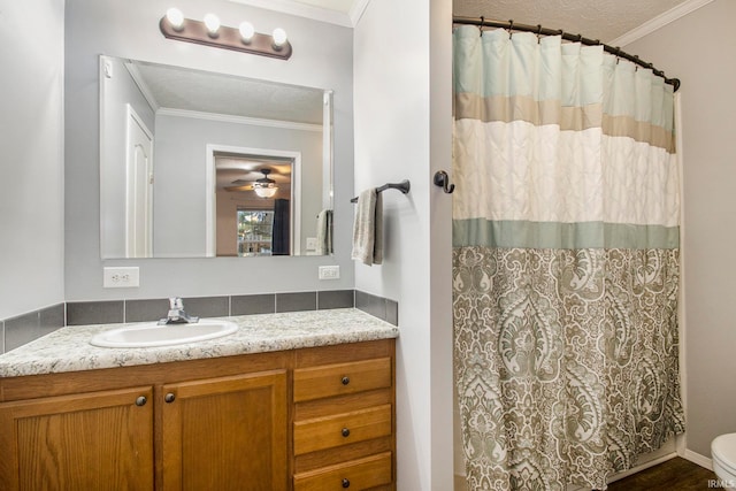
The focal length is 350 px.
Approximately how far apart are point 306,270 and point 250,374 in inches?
30.4

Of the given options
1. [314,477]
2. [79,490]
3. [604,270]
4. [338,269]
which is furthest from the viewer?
[338,269]

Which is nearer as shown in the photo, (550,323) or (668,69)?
(550,323)

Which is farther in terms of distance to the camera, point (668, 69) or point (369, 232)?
point (668, 69)

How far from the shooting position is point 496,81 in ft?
5.14

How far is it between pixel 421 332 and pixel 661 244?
5.53ft

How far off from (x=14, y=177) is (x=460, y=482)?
7.04 feet

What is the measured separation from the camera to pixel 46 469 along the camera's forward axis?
116 centimetres

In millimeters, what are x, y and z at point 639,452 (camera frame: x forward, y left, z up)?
(1983, -1534, -1167)

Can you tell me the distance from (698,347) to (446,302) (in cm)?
187

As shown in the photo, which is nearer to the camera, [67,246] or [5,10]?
[5,10]

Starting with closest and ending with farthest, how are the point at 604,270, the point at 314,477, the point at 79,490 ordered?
the point at 79,490
the point at 314,477
the point at 604,270

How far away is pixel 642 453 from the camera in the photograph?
2.02 metres

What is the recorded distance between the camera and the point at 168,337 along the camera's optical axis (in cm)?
166

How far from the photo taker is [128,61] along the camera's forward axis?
177cm

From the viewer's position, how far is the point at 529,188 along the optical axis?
164cm

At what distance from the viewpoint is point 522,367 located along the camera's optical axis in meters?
1.56

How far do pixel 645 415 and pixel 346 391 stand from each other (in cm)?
176

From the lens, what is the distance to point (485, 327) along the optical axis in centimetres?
153

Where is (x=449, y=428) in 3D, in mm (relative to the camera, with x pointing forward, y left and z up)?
(1387, -320, -721)

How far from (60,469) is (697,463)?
3188mm

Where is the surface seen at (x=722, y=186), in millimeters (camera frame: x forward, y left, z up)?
(2018, -2035, 336)

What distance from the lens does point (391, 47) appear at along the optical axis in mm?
1667
